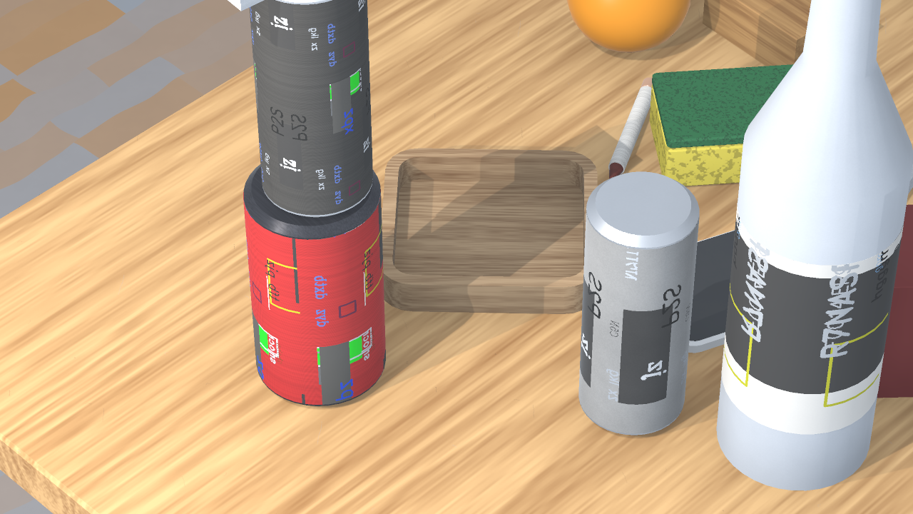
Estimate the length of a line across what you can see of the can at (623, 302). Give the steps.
Real span: about 5.2 cm
Edges: (582, 300), (691, 306)
Apparent span = sqrt((691 - 582)^2 + (306 - 300)^2) = 109 px
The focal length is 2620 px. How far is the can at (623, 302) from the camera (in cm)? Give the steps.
Depth = focal length * real span / apparent span = 2620 * 5.2 / 109 = 125.0 cm
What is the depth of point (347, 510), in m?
1.27
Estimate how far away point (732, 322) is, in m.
1.24
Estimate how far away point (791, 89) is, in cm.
114.5
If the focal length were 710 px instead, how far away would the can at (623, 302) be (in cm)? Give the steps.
Depth = focal length * real span / apparent span = 710 * 5.2 / 109 = 33.9 cm
